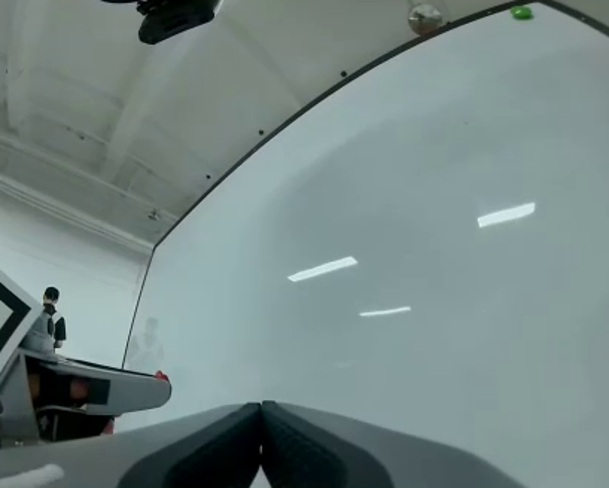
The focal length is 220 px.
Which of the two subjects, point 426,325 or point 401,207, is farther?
point 401,207

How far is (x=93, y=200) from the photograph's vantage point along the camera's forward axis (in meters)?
2.246

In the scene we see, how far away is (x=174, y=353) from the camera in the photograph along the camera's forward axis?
320 millimetres

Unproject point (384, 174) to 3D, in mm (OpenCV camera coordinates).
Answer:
(74, -64, 210)

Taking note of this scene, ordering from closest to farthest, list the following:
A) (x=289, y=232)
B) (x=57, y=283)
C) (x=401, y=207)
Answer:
(x=401, y=207) → (x=289, y=232) → (x=57, y=283)

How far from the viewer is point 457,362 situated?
0.112 m

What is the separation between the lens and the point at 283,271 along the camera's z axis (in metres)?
0.237

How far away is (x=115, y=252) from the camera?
2546 mm

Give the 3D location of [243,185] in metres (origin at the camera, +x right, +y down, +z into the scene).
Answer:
(-0.107, -0.109, 0.400)

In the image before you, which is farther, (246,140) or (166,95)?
(246,140)

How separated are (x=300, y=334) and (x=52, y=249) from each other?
11.811ft

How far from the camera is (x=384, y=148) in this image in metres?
0.224

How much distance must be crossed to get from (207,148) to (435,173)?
2.952m

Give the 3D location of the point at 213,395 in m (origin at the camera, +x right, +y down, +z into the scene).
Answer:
(-0.107, 0.183, 0.219)

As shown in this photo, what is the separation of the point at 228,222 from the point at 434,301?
33.0cm

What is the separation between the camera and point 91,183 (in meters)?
2.203

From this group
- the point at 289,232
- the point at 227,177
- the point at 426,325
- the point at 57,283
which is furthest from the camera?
the point at 57,283

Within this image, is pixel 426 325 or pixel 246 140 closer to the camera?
pixel 426 325

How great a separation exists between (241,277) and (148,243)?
3285mm

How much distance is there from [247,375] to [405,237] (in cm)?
19.7

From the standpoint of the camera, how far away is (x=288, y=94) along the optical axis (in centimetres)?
213.4

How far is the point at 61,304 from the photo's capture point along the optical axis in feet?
5.787

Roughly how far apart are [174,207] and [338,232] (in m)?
3.751
